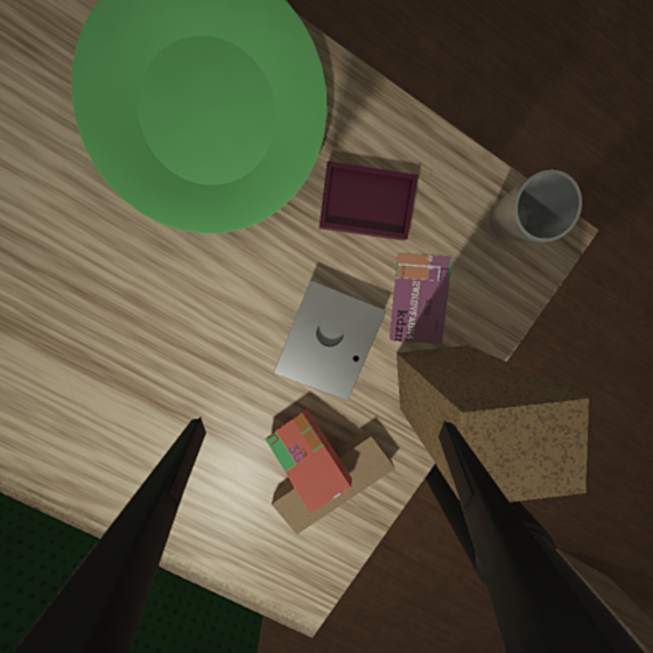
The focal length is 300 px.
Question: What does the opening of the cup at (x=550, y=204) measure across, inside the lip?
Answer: ~0.05 meters

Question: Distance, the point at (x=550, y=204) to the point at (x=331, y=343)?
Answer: ~0.23 meters

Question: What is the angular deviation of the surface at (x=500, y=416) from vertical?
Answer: ~90 degrees

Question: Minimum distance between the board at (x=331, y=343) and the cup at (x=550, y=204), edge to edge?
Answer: ~0.12 meters

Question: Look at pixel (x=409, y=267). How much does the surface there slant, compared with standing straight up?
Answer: ~90 degrees

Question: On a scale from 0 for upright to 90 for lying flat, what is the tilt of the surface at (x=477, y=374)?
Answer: ~0 degrees

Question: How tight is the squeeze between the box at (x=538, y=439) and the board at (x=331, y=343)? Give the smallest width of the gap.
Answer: ~0.03 meters

